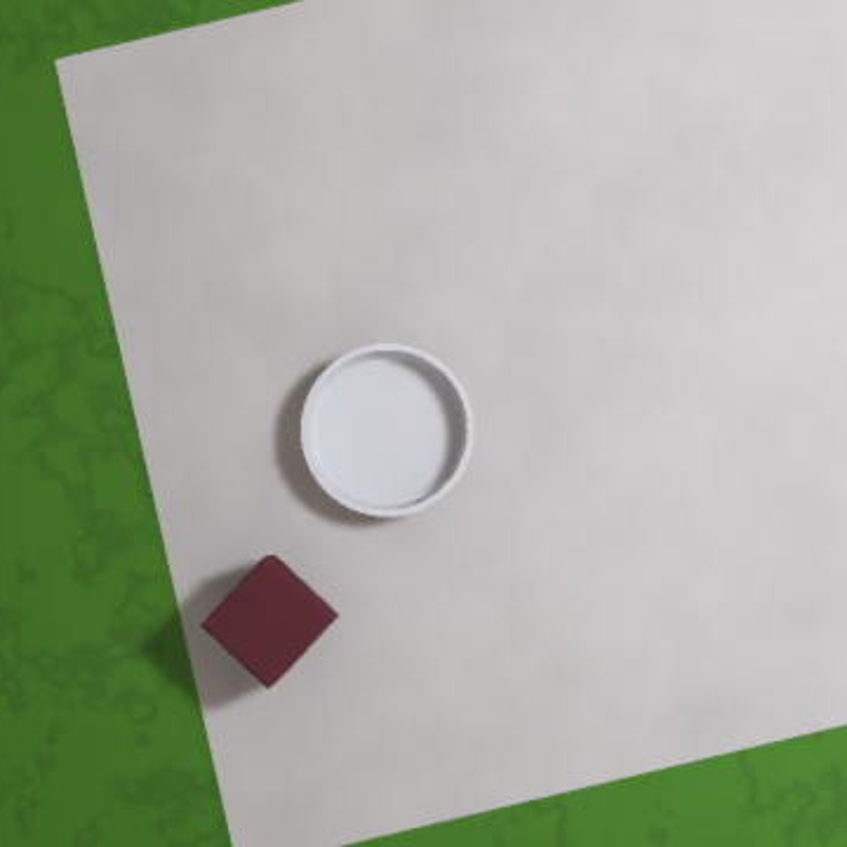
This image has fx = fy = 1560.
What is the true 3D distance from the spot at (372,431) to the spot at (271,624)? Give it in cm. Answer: 8.2 centimetres.
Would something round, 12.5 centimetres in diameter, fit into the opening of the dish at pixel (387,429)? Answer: No.
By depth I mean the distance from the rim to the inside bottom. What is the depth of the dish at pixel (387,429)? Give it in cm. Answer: 1.1 centimetres.
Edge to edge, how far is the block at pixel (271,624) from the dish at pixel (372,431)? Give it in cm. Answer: 3.0 centimetres.
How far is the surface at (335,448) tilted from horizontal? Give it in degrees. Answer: 0°.
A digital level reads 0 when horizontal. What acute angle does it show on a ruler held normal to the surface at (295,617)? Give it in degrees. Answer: 90°.
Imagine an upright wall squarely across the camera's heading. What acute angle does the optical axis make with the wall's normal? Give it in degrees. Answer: 86°.
